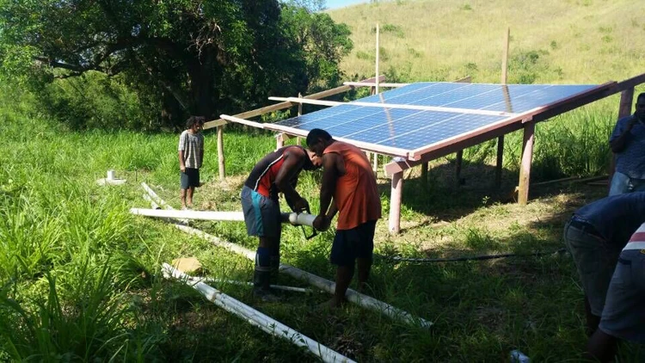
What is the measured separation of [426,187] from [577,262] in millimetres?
5344

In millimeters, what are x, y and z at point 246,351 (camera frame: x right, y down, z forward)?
(-544, 1213, 3760)

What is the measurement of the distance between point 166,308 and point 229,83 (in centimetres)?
1438

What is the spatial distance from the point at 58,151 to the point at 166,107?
7.41 metres

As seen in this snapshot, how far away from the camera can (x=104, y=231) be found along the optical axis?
5.59 metres

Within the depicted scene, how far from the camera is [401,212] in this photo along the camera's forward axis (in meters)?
7.71

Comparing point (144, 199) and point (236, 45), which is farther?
point (236, 45)

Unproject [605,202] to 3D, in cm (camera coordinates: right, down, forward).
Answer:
(161, 12, 298)

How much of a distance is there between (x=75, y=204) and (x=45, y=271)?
55.4 inches

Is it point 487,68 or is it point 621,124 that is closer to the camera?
point 621,124

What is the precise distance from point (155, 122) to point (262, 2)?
585 centimetres

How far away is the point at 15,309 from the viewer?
325 cm

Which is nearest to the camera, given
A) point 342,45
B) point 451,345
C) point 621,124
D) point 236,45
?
point 451,345

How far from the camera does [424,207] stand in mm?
7859

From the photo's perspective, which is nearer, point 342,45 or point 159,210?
point 159,210

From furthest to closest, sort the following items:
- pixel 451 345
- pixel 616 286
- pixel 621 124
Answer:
pixel 621 124, pixel 451 345, pixel 616 286

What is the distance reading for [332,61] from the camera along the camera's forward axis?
69.4ft

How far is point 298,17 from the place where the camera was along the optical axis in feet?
66.2

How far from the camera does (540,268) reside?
5.00 metres

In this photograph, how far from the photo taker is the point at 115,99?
1864cm

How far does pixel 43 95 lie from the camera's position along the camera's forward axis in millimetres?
18016

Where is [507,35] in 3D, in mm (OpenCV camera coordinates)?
(3087, -2428, 8766)

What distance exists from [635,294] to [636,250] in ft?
0.81
